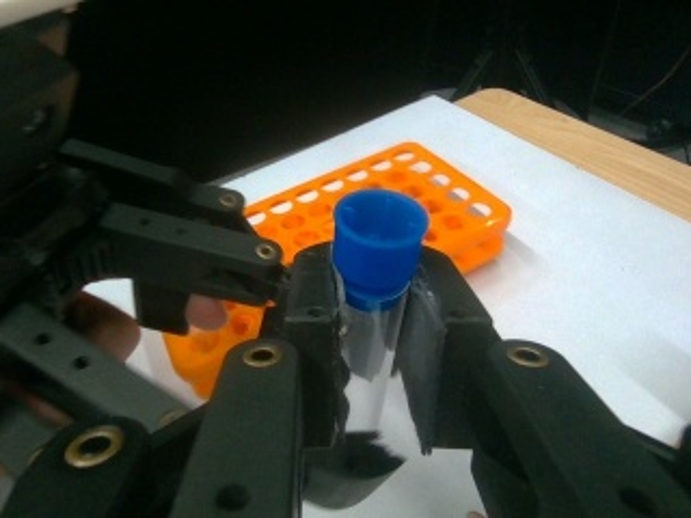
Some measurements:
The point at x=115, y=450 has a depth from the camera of 5.2cm.
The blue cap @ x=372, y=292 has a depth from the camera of 7.4cm.
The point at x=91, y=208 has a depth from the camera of 12.7cm.
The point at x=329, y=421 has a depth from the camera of 7.8cm.
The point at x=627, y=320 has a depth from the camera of 31.2cm.
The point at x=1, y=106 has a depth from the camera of 10.2cm.
